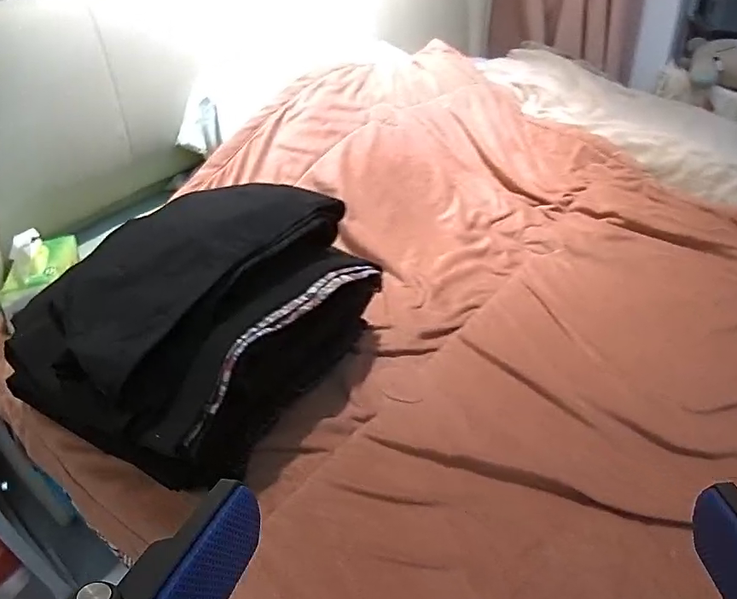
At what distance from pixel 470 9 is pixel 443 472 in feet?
4.859

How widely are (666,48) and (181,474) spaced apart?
1.655 m

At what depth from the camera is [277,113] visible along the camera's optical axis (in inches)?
28.09

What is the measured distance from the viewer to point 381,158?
693 millimetres

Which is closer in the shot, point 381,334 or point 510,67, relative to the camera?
point 381,334

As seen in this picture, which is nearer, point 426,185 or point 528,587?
point 528,587

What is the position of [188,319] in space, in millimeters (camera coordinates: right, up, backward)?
(-117, -12, -324)

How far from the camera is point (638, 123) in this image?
39.16 inches

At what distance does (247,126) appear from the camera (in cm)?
70.9

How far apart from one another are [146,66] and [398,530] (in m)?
0.698

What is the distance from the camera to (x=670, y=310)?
0.563 m

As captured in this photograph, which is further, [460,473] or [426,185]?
[426,185]

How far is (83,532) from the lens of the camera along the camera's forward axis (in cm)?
70.6

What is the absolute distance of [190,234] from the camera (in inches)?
15.18

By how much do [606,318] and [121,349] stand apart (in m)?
0.490

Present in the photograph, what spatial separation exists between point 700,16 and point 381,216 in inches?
77.89

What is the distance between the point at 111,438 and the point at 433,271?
40.6 cm

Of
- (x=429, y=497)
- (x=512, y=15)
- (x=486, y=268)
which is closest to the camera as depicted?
(x=429, y=497)

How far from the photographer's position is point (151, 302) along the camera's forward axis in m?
0.326

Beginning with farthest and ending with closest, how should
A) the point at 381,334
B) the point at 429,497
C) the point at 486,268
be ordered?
1. the point at 486,268
2. the point at 381,334
3. the point at 429,497

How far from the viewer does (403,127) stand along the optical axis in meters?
0.740

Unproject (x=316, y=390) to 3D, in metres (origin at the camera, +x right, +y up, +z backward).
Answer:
(-0.045, -0.077, -0.445)

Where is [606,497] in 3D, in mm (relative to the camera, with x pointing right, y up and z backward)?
(179, -152, -351)
